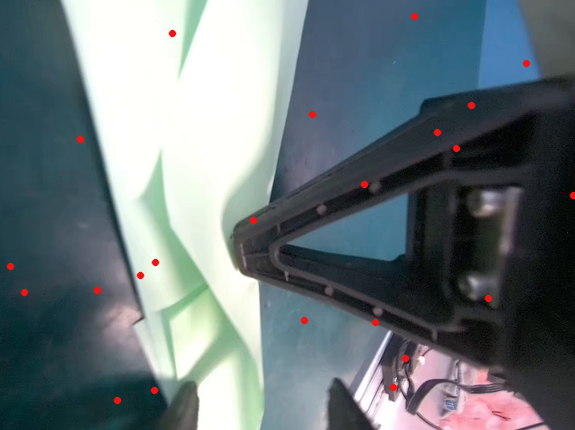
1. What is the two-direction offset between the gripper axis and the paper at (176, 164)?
0.025 meters to the left, 0.068 meters up.
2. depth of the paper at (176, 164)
0.079 meters.
